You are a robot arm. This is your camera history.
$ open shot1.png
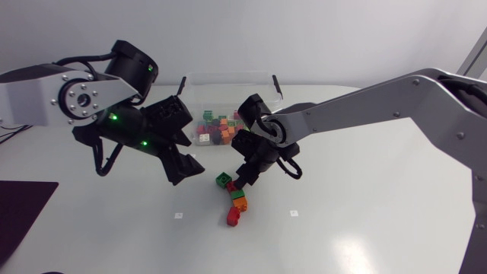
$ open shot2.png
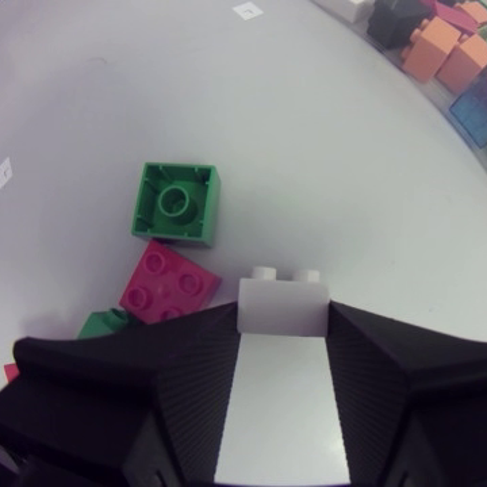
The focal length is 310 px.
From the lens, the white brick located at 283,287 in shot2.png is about 4.0 in away.
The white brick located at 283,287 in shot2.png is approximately 0.7 in in width.
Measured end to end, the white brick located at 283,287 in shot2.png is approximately 1.2 in.
